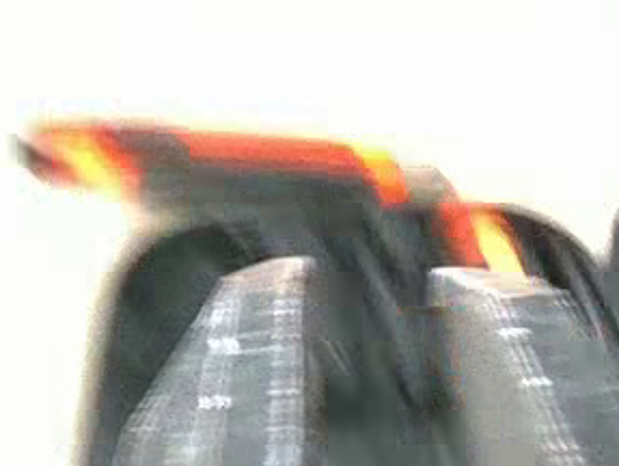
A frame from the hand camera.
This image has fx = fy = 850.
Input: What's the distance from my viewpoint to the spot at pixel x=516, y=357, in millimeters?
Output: Around 74mm
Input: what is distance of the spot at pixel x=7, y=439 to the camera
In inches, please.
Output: Around 8.4in
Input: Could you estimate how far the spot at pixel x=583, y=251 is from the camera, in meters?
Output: Around 0.239m
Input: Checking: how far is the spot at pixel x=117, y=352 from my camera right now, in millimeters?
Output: Around 213mm
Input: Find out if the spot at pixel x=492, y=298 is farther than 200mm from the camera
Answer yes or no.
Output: No
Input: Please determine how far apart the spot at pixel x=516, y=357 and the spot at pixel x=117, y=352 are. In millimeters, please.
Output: Around 155mm
